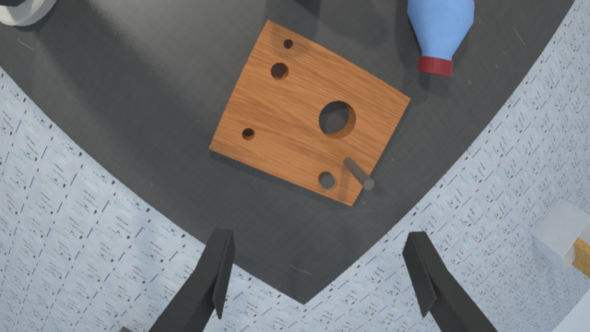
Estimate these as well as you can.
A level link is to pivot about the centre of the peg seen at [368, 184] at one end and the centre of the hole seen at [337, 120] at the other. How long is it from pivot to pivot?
38 mm.

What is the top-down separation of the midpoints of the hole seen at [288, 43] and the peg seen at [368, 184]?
108 mm.

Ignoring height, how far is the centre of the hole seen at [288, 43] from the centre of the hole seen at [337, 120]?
72 mm.

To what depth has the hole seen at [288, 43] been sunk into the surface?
11 mm.

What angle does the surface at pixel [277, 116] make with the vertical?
90°.

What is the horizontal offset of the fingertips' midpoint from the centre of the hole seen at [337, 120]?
49 mm.

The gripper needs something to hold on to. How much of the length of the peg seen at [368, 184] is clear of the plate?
48 mm.

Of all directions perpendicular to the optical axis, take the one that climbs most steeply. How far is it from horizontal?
22°.

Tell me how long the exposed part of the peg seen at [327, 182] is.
9 mm.

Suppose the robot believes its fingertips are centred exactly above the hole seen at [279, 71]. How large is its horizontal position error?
51 mm.

